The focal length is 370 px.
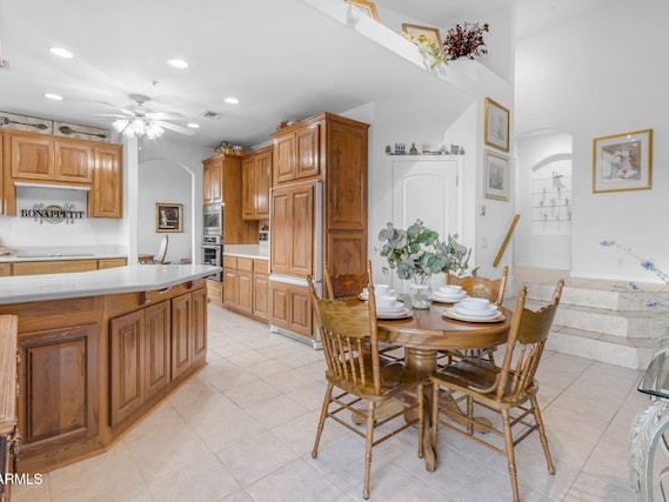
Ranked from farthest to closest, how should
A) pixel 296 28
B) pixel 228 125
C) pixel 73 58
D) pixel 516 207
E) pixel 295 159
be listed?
pixel 516 207 → pixel 228 125 → pixel 295 159 → pixel 73 58 → pixel 296 28

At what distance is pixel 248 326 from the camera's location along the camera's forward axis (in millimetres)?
4889

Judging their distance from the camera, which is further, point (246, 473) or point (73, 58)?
point (73, 58)

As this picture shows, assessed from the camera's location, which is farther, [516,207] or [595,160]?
[516,207]

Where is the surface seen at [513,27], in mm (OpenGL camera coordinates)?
(2204, 2757, -4539)

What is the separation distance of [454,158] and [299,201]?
5.87ft

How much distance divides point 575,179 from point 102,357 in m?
6.21

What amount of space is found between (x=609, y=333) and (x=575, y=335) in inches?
14.4

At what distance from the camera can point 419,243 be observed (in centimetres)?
215

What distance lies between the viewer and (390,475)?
6.11ft

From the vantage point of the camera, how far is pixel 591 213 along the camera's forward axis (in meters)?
5.32

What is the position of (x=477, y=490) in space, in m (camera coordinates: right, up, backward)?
(0.68, -1.14, -1.75)

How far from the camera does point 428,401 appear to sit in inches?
83.4

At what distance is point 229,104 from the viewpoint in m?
4.28

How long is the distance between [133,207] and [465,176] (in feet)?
14.6

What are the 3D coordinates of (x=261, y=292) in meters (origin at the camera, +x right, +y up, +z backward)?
(-0.98, -0.55, -4.96)

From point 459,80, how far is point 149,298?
3.48 metres

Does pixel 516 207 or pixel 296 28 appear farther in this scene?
pixel 516 207

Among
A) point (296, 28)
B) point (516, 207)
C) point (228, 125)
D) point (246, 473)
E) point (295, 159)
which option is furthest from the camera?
point (516, 207)

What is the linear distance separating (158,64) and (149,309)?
7.36ft

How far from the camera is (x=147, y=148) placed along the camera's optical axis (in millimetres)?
5787

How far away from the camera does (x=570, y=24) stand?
5432 mm

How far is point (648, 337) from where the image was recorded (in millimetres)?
3619
